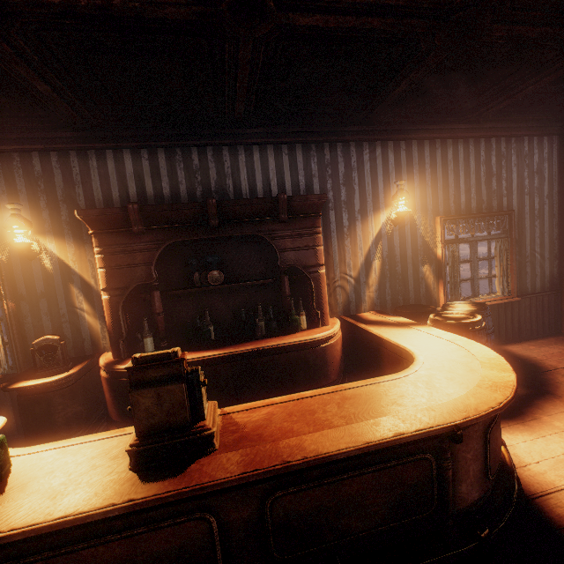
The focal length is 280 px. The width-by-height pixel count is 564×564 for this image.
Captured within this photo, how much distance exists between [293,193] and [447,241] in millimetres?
2839

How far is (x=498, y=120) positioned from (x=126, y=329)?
6.65 metres

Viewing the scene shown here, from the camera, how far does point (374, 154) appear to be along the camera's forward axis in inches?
180

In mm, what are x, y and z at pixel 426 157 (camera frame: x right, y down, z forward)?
(2448, -2106, 4762)

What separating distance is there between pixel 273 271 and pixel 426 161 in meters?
3.21

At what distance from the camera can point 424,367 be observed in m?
2.48

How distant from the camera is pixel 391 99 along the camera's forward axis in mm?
3672

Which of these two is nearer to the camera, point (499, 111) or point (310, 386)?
point (310, 386)

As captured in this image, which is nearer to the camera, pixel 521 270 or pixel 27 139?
pixel 27 139

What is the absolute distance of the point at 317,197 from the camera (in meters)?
3.91

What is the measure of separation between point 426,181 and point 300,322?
3.25 metres

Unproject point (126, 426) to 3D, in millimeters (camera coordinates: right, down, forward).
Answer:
(-1906, 1765, 3455)

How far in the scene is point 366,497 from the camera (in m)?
1.71

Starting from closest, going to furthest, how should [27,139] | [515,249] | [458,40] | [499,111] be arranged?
1. [458,40]
2. [27,139]
3. [499,111]
4. [515,249]

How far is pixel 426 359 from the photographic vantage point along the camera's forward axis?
104 inches

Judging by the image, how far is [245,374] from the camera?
358 centimetres

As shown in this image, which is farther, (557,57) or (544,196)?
(544,196)

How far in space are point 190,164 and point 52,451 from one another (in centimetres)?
357

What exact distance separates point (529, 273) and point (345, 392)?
5360 mm

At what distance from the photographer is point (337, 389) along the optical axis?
2.25 metres

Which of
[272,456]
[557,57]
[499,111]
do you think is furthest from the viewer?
[499,111]

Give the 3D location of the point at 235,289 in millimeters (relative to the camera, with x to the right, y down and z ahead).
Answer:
(-697, 113, 4246)

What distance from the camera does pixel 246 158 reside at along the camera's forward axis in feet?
13.8
